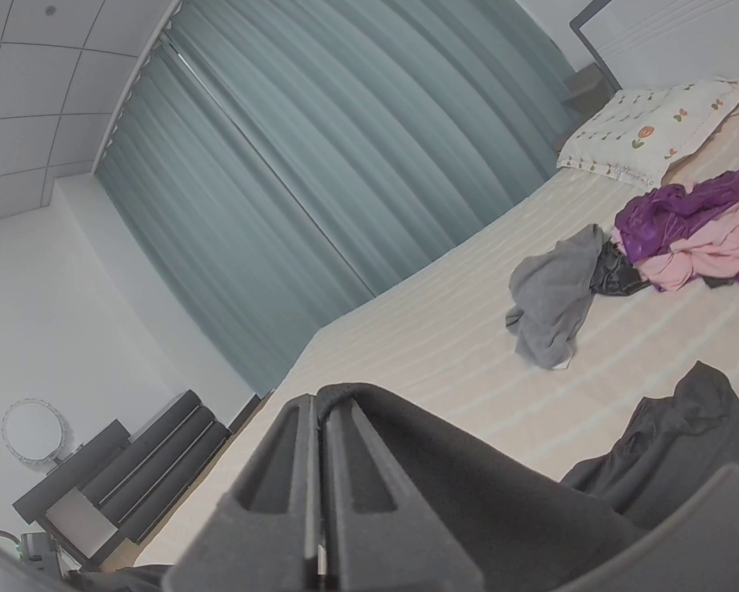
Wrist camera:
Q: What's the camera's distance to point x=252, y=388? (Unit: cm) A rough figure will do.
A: approx. 266 centimeters
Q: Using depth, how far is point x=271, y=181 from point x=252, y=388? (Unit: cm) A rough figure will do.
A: approx. 194 centimeters
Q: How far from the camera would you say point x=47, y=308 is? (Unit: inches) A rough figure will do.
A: approx. 64 inches
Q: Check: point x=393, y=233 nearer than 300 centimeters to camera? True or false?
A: true
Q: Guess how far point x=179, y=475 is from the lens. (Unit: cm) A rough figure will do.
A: approx. 177 centimeters
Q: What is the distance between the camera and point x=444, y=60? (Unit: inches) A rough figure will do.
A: approx. 49 inches
